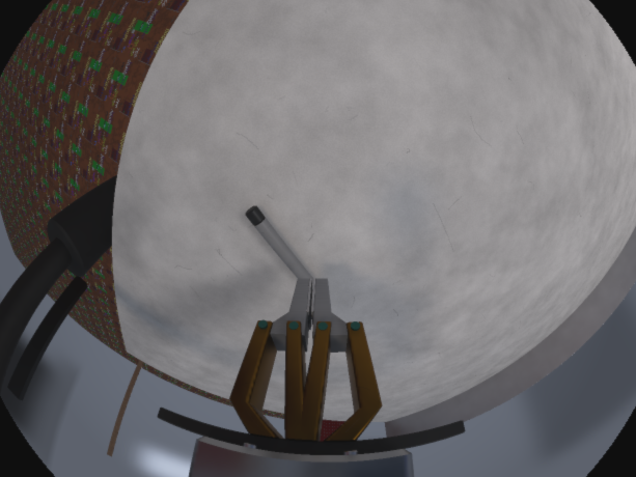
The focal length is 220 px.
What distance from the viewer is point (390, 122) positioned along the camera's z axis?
4.49 inches

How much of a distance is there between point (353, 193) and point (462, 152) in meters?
0.082

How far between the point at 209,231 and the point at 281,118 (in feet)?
0.323

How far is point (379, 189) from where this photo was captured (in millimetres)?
138

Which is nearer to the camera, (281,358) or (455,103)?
(455,103)

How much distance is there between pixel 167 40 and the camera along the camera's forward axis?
77 mm

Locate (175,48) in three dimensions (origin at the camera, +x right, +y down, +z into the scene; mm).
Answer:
(-89, -118, 82)

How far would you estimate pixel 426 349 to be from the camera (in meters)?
0.264

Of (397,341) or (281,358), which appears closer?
(397,341)

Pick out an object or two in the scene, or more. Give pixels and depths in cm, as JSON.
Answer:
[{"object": "pen", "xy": [277, 243], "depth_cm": 15.0}]

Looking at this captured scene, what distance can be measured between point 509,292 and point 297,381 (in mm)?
286

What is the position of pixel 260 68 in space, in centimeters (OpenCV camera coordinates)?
(-3.2, -9.5, 9.7)

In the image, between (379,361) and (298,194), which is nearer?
(298,194)

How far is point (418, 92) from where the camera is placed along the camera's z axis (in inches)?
4.02

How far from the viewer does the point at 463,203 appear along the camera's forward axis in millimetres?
141

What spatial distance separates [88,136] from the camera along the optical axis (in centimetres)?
69.1

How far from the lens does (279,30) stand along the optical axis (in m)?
0.083

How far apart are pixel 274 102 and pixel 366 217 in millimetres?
95
